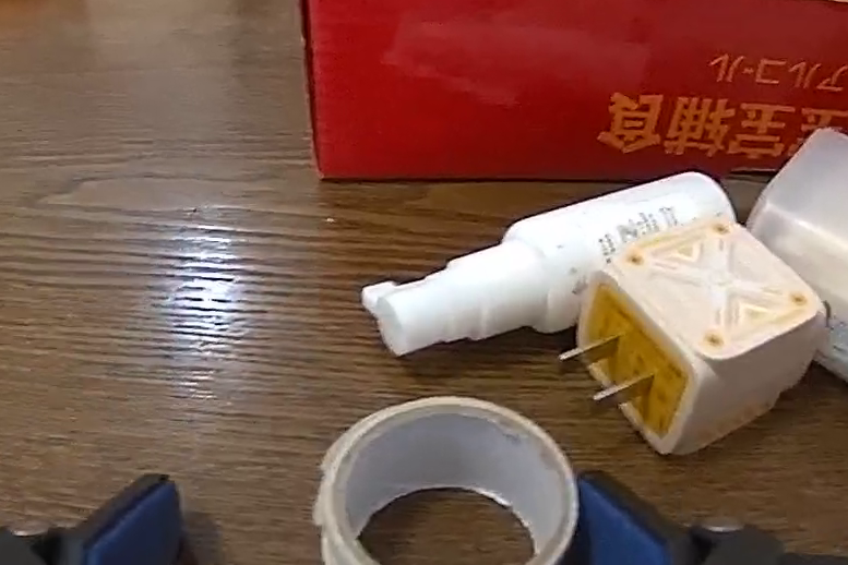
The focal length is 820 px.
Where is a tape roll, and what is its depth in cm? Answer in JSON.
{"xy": [443, 442], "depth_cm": 15.7}
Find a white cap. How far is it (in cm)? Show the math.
Position in the image: (486, 293)
Endpoints: (380, 328), (544, 273)
Span in pixels = sqrt((544 - 380)^2 + (328 - 273)^2) = 173 px
Real span: about 4.0 cm
Depth = focal length * real span / span in pixels = 820 * 4.0 / 173 = 19.0 cm
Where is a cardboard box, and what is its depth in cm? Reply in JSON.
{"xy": [516, 9], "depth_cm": 20.8}
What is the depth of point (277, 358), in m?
0.198
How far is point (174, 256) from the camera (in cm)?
22.7
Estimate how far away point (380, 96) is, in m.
0.229
